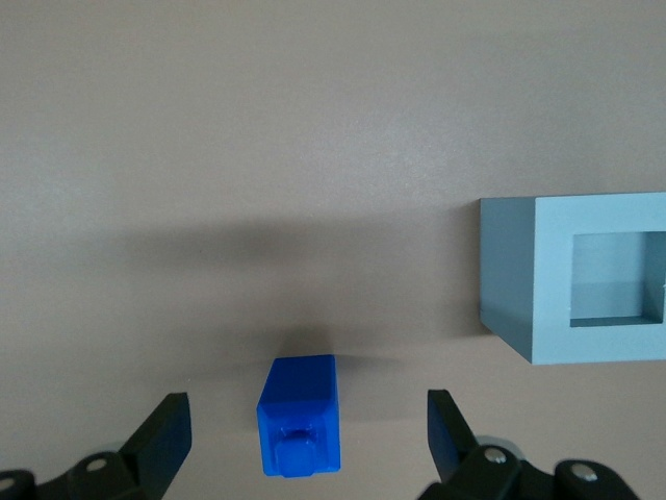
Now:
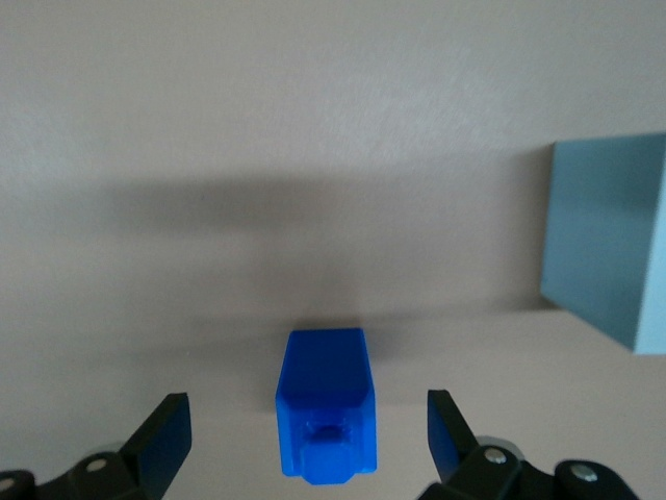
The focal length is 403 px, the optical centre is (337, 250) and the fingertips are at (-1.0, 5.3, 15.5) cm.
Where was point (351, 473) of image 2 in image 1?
[315, 468]
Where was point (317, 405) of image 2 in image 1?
[289, 413]
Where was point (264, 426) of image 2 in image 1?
[251, 442]
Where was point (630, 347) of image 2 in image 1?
[528, 361]
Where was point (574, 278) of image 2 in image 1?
[497, 308]
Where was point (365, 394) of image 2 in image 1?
[328, 404]
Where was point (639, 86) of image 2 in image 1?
[541, 155]
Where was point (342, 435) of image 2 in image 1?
[308, 437]
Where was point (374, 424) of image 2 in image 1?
[336, 429]
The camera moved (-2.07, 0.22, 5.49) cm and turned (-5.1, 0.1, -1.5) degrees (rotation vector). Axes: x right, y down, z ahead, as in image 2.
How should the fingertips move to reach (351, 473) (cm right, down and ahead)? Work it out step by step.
Match in image 1: (315, 468)
Lens distortion: small
Corrected for the turn = (315, 468) rotated by (5.1, -0.1, 1.5) degrees = (310, 423)
Parallax in y = 423 − 473 = -50 px
Pixels from centre = 423 − 250 = 173 px
Depth = (focal length × move down − pixels from centre × move ahead) / parallax = (403 × 0.22 − 173 × 5.49) / (-50) = (88.66 − 949.77) / (-50) = -861.11 / (-50) = 17.2 cm
Right of the camera = (x − centre x) × depth / focal length = (351 − 337) × 17.2 / 403 = 0.6 cm
Down from the camera = (y − centre y) × depth / focal length = (473 − 250) × 17.2 / 403 = 9.5 cm
From the fingertips = (right, down, depth) − fingertips = (0.6, 9.5, 17.2) − (-1.0, 5.3, 15.5) = (1.6, 4.2, 1.7) cm
Between the fingers? no
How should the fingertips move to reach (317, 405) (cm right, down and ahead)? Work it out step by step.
Match in image 1: (289, 413)
Lens distortion: small
Corrected for the turn = (289, 413) rotated by (5.1, -0.1, 1.5) degrees = (286, 371)
Parallax in y = 371 − 405 = -34 px
Pixels from centre = 371 − 250 = 121 px
Depth = (focal length × move down − pixels from centre × move ahead) / parallax = (403 × 0.22 − 121 × 5.49) / (-34) = (88.66 − 664.29) / (-34) = -575.63 / (-34) = 16.9 cm
Right of the camera = (x − centre x) × depth / focal length = (317 − 337) × 16.9 / 403 = -0.8 cm
Down from the camera = (y − centre y) × depth / focal length = (405 − 250) × 16.9 / 403 = 6.5 cm
From the fingertips = (right, down, depth) − fingertips = (-0.8, 6.5, 16.9) − (-1.0, 5.3, 15.5) = (0.2, 1.2, 1.4) cm
Between the fingers? maybe
